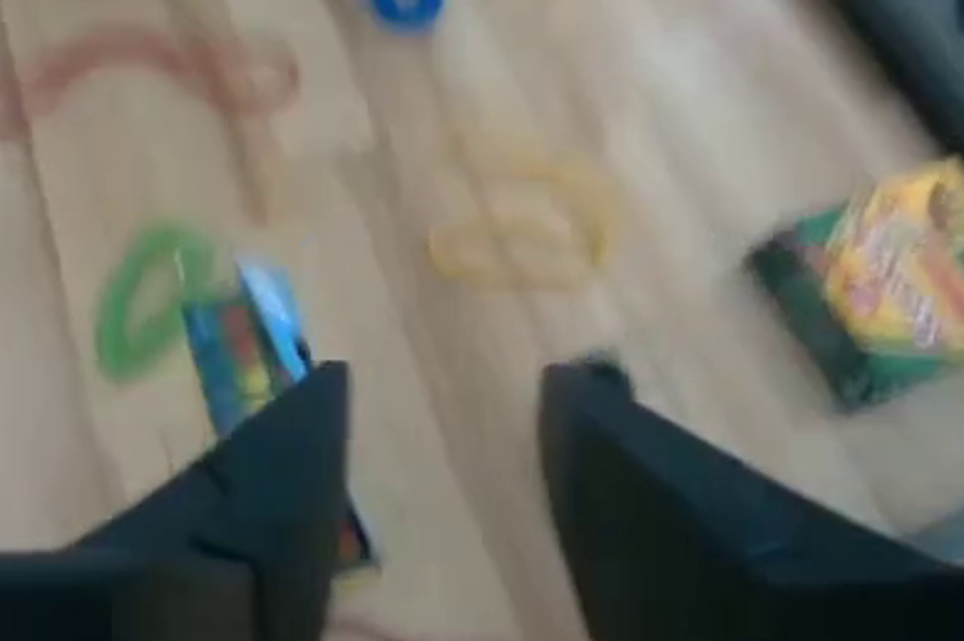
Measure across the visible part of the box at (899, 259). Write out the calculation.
Physical size ≈ 7.4 cm
Endpoints: (869, 193), (950, 369)
Apparent size = √((950 - 869)² + (369 - 193)²) = 194 px
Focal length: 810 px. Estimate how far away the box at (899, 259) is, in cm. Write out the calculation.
Distance from the camera = focal length · physical size / apparent size = 810 · 7.4 / 194 = 30.9 cm
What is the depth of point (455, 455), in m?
0.281
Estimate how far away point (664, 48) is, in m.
0.382
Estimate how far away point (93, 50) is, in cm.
33.9
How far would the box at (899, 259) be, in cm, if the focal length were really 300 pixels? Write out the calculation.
Distance from the camera = focal length · physical size / apparent size = 300 · 7.4 / 194 = 11.4 cm
